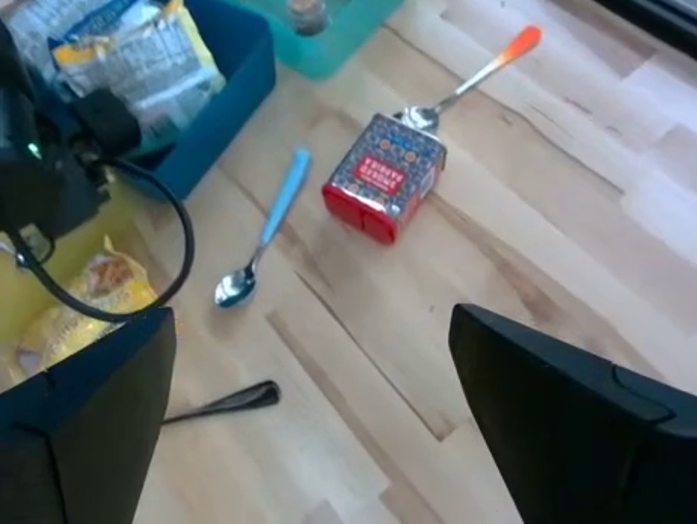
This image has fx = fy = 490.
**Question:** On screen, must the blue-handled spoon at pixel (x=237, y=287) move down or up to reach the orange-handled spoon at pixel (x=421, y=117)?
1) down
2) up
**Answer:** 2)

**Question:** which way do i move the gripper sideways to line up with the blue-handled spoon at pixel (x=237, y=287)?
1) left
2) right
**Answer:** 1)

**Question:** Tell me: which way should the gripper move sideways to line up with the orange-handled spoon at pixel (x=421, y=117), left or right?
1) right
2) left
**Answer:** 1)

